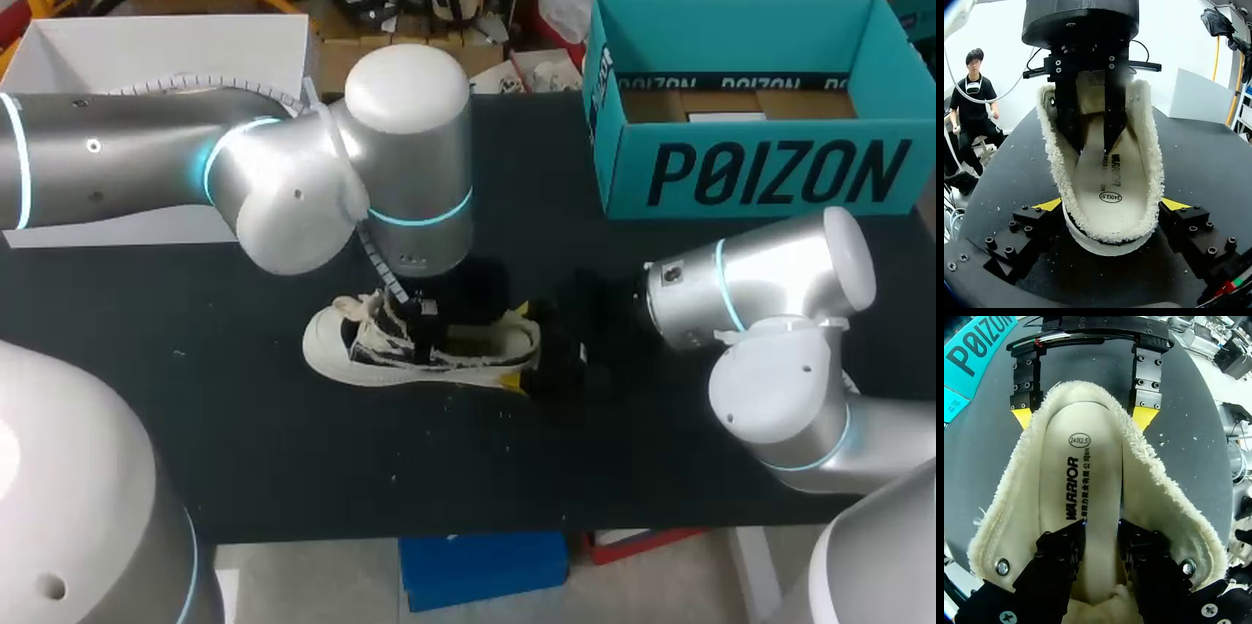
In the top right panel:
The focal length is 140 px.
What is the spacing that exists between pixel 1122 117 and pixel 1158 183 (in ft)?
0.249

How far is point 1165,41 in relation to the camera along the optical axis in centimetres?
95.5

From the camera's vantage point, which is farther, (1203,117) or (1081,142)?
(1203,117)

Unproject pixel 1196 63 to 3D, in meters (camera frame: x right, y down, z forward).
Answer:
(1.160, -1.119, 1.036)

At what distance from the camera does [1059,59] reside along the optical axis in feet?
0.318

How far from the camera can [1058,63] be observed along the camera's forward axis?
99 mm

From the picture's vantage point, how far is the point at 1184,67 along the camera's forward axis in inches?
43.77

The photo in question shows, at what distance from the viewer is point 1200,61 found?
3.314 ft

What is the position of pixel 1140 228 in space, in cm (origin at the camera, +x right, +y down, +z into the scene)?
(2.4, 4.4, 6.9)

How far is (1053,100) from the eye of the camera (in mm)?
129

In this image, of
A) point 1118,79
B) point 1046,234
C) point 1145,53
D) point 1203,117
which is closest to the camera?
point 1046,234

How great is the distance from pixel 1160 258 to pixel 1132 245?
1.52 inches

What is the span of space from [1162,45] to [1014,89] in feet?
5.742

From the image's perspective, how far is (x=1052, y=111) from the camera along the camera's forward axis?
13.1 centimetres

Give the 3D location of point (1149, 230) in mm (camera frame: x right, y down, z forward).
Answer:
(30, 46, 68)

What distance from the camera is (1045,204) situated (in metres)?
0.097

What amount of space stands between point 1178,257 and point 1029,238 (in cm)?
11.2

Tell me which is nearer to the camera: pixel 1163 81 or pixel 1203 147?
pixel 1203 147

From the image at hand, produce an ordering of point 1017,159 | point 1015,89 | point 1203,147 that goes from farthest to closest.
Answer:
point 1015,89 > point 1203,147 > point 1017,159

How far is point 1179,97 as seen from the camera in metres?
0.284

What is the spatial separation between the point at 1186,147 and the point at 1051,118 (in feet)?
0.712

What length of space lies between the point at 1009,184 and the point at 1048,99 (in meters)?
0.109

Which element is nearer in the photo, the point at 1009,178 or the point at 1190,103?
the point at 1009,178
